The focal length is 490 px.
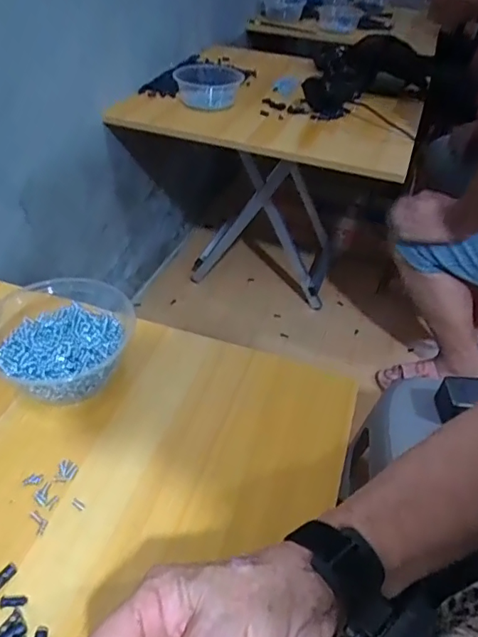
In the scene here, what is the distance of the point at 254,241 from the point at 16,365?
1269mm

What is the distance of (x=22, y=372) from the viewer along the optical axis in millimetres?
433

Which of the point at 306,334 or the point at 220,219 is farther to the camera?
the point at 220,219

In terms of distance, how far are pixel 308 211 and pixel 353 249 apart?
0.193m

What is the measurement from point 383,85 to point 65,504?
1303 millimetres

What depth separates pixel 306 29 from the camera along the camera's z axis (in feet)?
5.372

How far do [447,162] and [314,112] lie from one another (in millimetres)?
315

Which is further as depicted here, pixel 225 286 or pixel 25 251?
pixel 225 286

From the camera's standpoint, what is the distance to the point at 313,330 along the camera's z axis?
1.345 m

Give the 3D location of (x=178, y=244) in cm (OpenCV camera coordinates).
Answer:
(-18.4, -22.2, 149.0)

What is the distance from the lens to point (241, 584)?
0.850 feet

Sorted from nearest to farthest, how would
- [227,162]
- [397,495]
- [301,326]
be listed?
1. [397,495]
2. [227,162]
3. [301,326]

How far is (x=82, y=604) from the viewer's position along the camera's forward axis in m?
0.333

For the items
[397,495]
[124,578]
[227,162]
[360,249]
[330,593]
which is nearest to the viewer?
[330,593]

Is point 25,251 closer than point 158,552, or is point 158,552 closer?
point 158,552

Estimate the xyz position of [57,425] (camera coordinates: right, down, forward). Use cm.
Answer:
(-16.2, 9.6, 44.1)

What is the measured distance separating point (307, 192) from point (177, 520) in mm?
1194

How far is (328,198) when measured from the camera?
1435mm

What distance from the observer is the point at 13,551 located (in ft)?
1.171

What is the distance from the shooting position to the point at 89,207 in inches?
43.70

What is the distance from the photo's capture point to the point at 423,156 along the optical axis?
3.555 feet

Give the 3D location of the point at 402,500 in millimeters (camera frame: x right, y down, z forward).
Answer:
(101, 113, 304)

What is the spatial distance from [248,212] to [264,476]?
3.361 feet
